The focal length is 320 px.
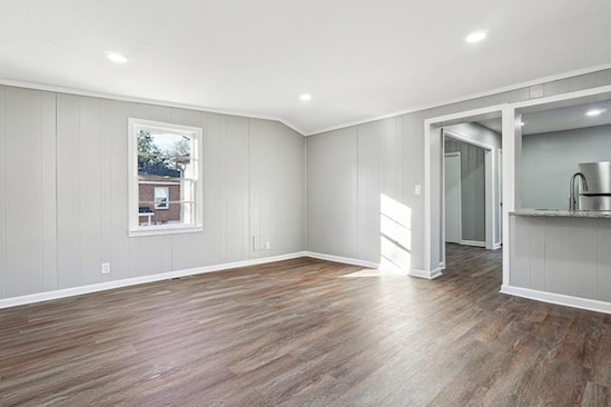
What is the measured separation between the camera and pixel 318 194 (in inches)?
239

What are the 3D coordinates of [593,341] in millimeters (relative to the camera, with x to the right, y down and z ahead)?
(2283, 1094, 2493)

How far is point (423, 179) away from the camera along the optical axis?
453 cm

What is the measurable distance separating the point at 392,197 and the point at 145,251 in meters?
3.66

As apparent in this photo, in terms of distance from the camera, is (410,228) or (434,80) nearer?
(434,80)

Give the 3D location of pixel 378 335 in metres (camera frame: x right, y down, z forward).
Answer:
(0.62, 1.09, 2.67)

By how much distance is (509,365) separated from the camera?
216 cm

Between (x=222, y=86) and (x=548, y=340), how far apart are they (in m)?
4.13

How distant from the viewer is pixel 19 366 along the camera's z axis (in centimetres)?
233

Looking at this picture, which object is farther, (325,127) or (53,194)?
(325,127)

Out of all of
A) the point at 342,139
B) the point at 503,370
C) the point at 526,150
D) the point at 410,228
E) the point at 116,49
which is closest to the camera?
the point at 503,370

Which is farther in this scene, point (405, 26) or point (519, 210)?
point (519, 210)

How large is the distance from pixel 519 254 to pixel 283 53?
11.3ft

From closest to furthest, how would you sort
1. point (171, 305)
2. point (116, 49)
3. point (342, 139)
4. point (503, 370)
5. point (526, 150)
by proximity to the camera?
point (503, 370)
point (116, 49)
point (171, 305)
point (342, 139)
point (526, 150)

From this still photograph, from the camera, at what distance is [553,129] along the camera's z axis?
6356mm

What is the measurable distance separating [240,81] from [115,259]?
2.81 metres

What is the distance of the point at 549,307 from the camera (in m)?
3.30

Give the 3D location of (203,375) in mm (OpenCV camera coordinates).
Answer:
(-662, 1117, 2130)

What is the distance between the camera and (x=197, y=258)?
16.1 feet

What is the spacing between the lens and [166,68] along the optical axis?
3.34 m

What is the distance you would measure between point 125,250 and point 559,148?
26.9 ft

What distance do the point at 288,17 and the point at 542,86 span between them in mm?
2951

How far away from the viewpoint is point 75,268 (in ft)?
13.1
